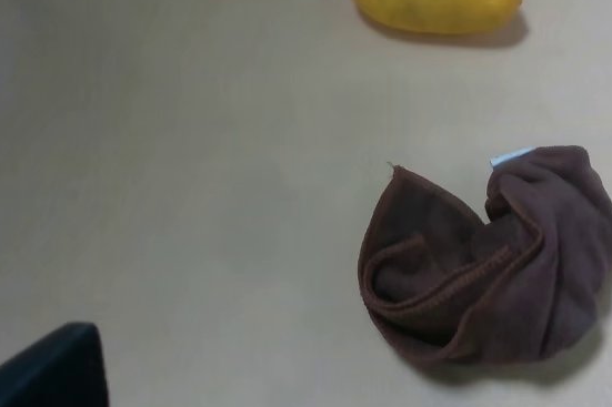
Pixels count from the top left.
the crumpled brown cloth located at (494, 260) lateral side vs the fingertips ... right
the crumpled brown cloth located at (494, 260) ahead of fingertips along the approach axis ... 0.19 m
